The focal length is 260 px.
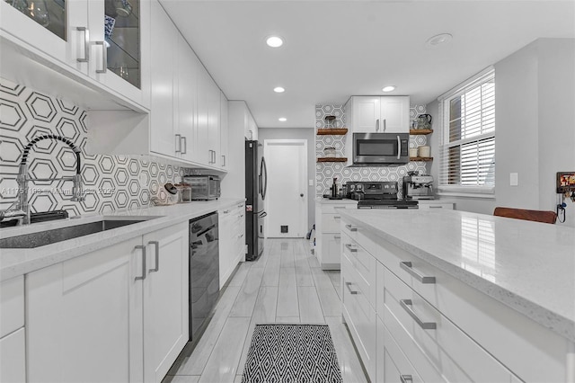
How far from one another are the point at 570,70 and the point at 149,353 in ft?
12.8

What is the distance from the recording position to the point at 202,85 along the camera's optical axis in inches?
109

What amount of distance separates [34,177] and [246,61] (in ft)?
6.81

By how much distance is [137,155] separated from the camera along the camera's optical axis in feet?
6.21

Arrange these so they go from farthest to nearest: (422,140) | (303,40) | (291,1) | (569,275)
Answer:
1. (422,140)
2. (303,40)
3. (291,1)
4. (569,275)

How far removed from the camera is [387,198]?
389 centimetres

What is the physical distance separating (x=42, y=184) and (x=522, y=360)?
1947 mm

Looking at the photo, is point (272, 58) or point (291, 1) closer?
point (291, 1)

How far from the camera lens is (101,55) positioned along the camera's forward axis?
1259 millimetres

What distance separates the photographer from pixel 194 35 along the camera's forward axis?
226 centimetres

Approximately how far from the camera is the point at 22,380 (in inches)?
24.9

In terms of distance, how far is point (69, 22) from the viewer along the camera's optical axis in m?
1.12

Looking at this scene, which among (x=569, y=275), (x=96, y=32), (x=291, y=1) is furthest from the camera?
(x=291, y=1)

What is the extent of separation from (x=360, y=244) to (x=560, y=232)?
0.82 m

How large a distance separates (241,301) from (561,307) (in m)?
2.42

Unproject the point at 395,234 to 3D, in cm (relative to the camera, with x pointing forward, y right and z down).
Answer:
(98, 41, 16)

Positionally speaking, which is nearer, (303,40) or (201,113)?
(303,40)

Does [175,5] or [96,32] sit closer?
[96,32]

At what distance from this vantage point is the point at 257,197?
380 cm

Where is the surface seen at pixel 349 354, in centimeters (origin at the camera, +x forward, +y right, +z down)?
(169, 41, 106)

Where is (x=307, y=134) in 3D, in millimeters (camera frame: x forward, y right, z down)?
(5543, 431, -1215)

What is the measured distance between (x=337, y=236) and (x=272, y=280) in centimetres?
99

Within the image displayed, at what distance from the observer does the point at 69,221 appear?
1.35 m
